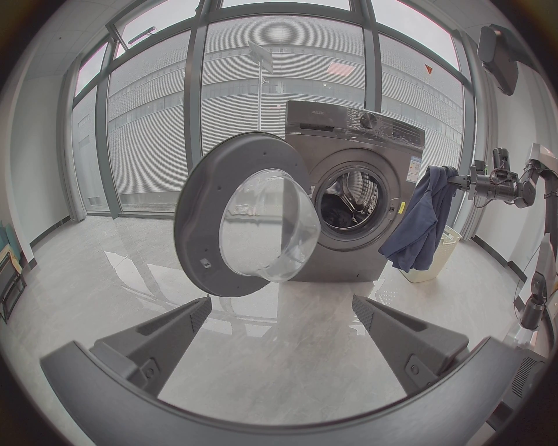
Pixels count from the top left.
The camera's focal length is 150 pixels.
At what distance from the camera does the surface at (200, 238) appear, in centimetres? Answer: Approximately 25.9 cm.
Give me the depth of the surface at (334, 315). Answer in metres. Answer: Approximately 0.612 m.
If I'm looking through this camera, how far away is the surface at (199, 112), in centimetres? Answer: Approximately 102.8 cm.
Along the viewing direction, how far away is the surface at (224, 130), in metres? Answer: Approximately 1.154 m.
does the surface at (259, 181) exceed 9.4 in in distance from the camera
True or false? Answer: True.
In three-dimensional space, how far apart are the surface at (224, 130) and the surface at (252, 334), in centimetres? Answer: Approximately 146.0 cm.
